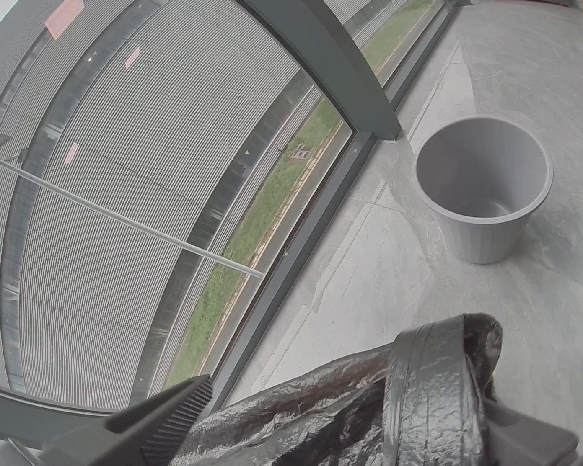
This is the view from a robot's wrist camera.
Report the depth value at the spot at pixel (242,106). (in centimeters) Roughly 57.4 centimeters.
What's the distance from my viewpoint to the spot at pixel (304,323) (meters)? Roughly 0.639 meters.
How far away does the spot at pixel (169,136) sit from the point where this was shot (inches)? Roughly 19.5 inches.
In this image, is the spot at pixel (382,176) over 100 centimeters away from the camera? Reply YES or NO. NO.
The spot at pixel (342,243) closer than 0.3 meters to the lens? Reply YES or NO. NO.
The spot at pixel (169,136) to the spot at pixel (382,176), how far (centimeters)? Roughly 63.6 centimeters.
